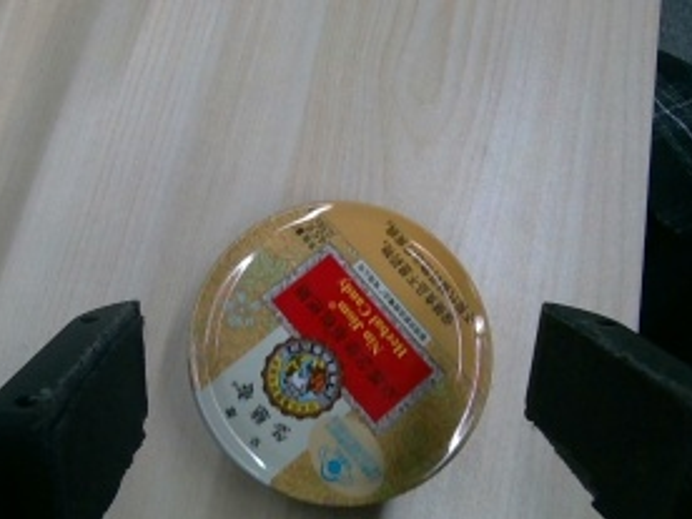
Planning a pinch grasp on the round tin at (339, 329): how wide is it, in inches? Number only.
2.7

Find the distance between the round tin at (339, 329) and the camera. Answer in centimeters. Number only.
12.5

